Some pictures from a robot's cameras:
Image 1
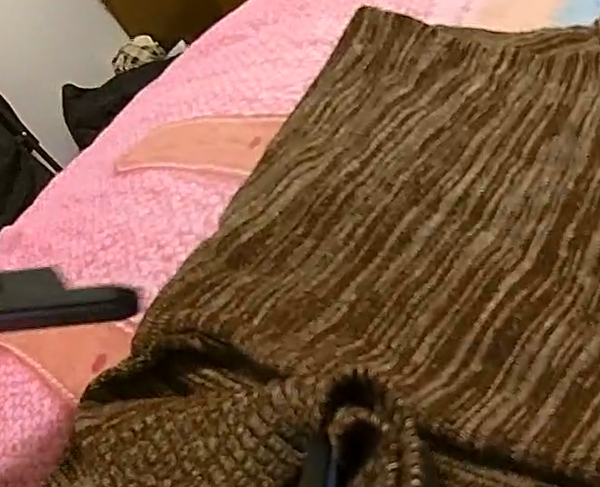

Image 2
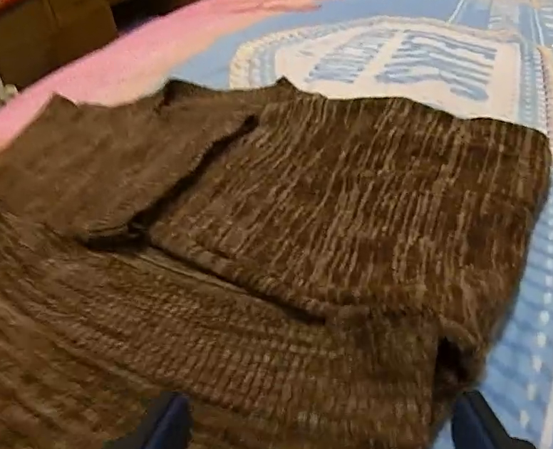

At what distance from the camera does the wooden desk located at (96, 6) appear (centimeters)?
About 154.6 cm
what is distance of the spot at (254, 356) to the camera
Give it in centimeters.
About 14.5 cm
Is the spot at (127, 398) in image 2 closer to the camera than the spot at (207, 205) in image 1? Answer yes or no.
Yes
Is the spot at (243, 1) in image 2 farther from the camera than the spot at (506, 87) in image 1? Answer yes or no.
Yes
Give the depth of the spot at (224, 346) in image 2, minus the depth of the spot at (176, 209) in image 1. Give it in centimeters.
-8.0 cm
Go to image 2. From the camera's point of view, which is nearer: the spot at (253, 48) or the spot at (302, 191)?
The spot at (302, 191)
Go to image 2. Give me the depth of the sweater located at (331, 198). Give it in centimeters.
About 20.1 cm
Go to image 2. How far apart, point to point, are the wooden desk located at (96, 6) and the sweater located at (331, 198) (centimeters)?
About 180.2 cm
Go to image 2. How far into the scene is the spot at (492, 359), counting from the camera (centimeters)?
About 13.3 cm
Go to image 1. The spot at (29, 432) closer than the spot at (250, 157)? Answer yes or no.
Yes
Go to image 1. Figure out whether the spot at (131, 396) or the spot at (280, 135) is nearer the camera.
The spot at (131, 396)
